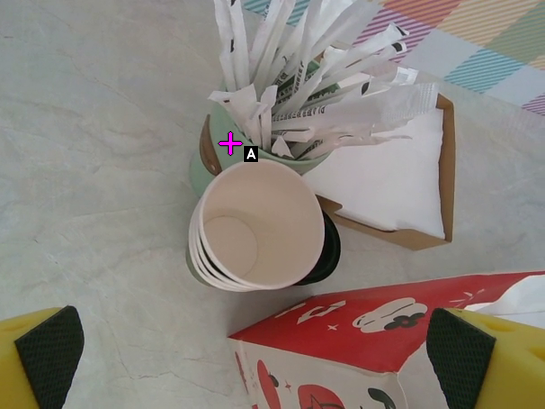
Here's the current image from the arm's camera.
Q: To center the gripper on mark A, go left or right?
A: left
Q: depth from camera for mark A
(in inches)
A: ~10.5 inches
